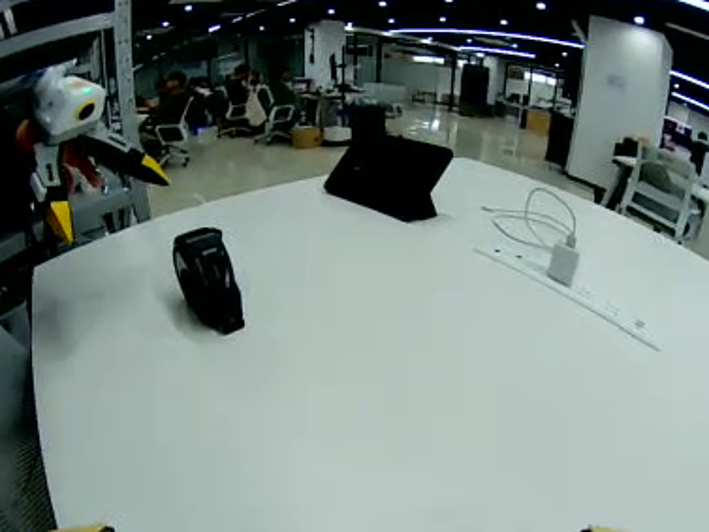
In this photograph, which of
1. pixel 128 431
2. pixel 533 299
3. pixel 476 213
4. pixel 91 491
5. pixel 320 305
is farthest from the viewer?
pixel 476 213

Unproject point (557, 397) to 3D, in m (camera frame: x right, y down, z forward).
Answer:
(0.185, 0.110, 0.313)

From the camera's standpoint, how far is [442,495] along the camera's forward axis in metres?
0.227

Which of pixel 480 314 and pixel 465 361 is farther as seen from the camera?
pixel 480 314

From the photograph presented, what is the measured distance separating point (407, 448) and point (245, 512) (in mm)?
123

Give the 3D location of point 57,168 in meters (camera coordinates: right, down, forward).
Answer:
(-0.308, -0.123, 0.332)

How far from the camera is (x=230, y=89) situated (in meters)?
4.999

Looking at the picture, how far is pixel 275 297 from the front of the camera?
436 millimetres

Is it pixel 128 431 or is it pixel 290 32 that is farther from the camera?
pixel 290 32

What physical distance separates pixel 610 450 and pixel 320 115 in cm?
501.3

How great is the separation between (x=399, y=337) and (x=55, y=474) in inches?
13.03

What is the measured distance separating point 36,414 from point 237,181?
3.407 metres

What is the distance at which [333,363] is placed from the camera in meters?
0.342

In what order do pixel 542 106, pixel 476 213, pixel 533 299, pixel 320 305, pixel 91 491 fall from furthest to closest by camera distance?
pixel 542 106, pixel 476 213, pixel 533 299, pixel 320 305, pixel 91 491

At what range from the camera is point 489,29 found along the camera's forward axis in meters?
5.590

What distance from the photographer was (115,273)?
492mm

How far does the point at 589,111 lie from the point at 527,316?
5.253m

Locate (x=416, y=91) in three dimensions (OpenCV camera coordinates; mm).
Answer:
(1004, -2867, 5995)

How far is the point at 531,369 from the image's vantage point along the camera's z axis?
346 mm

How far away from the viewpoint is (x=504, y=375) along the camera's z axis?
1.108 feet

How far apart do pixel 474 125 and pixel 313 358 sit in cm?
604.0

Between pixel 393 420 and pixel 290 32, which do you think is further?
pixel 290 32

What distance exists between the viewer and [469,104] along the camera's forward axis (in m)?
5.947
